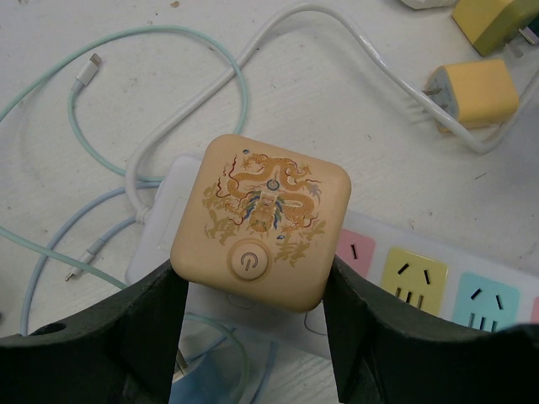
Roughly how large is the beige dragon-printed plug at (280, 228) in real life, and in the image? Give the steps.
Physical size ≈ 5.4 cm
Endpoints: (188, 201), (337, 245)
Size in pixels = √((337 − 188)² + (245 − 201)²) = 155 px
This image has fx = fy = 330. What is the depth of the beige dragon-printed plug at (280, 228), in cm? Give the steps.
Depth = focal length × physical size / size in pixels = 330 × 5.4 / 155 = 11.5 cm
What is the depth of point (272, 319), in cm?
16.3
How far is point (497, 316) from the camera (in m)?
0.17
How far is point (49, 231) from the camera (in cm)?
19.8
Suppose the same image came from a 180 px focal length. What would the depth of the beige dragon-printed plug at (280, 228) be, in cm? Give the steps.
Depth = focal length × physical size / size in pixels = 180 × 5.4 / 155 = 6.3 cm
